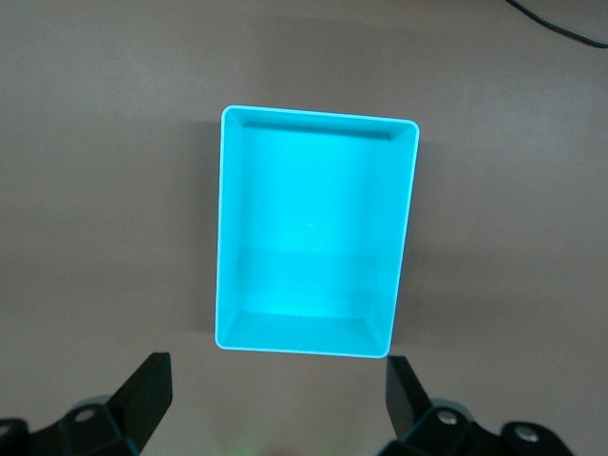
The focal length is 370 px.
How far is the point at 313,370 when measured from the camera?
2.034ft

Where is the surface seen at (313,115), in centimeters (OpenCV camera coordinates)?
(0.8, -13.1, 42.1)

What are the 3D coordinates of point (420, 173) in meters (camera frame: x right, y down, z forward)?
(0.173, -0.085, 0.556)

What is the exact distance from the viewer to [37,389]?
0.621 m

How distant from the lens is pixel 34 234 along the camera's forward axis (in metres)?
0.568

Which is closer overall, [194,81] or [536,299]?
[194,81]

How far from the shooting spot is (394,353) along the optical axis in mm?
614

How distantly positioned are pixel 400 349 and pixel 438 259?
163 mm

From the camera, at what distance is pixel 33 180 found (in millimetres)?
551

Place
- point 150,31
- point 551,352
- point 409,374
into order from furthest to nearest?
point 551,352 → point 150,31 → point 409,374

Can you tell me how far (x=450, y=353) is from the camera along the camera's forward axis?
0.616 metres

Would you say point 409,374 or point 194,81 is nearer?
point 409,374

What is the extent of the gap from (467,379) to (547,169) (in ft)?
1.206

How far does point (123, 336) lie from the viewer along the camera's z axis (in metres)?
0.604

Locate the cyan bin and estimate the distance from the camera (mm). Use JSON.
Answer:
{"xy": [313, 142], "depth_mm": 545}

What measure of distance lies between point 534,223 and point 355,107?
0.335m

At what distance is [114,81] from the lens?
52.5 centimetres

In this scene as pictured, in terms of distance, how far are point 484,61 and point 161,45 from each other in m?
0.463
